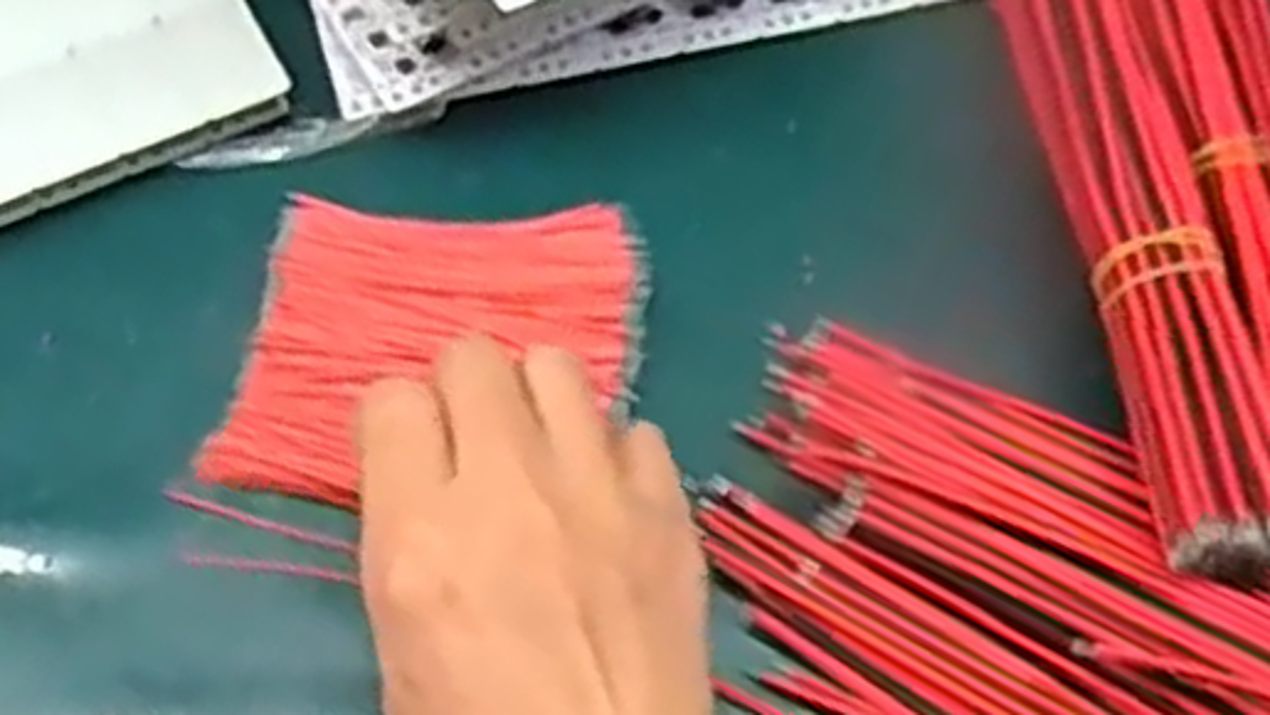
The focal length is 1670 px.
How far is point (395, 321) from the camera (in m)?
0.43
